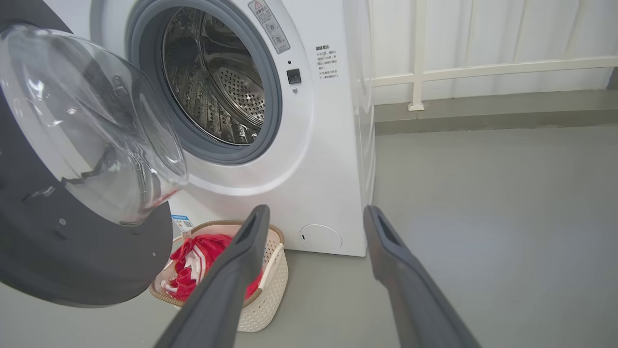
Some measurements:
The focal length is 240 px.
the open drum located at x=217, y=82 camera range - 0.682 m
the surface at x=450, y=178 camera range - 0.772 m
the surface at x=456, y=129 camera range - 1.021 m
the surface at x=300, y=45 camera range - 0.349 m
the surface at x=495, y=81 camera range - 1.054 m
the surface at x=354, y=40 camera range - 0.354 m
